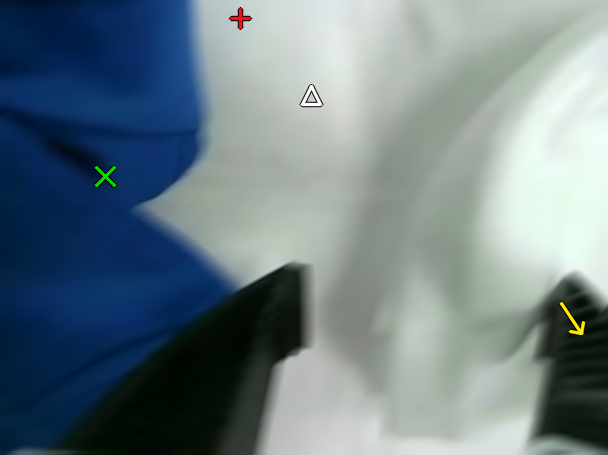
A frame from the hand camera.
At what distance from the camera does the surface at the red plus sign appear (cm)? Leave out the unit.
12.6

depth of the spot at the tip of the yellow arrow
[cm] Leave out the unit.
10.4

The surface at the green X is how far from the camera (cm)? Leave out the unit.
12.8

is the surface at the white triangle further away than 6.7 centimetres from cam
Yep.

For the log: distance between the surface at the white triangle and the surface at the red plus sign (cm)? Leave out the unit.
2.3

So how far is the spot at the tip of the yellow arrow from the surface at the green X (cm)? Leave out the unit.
10.1

